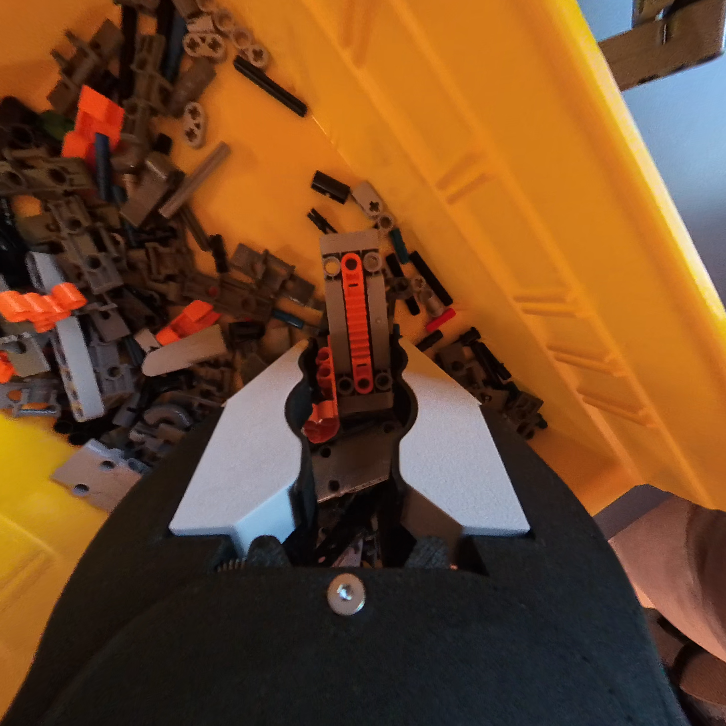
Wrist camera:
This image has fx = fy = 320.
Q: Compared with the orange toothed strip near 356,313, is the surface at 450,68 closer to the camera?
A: yes
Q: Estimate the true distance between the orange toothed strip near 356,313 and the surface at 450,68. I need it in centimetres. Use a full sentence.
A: Going straight from the orange toothed strip near 356,313 to the surface at 450,68 covers 7.2 centimetres.
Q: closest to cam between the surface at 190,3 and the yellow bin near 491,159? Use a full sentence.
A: Of the surface at 190,3 and the yellow bin near 491,159, the lower depth value goes to the yellow bin near 491,159.
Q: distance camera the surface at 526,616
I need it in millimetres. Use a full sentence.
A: Looking through the camera, the surface at 526,616 is about 47 millimetres away.
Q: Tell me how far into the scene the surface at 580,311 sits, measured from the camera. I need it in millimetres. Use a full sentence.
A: The range from the camera to the surface at 580,311 is 94 millimetres.
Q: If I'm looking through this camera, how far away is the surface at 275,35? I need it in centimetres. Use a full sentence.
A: Looking through the camera, the surface at 275,35 is about 11.7 centimetres away.
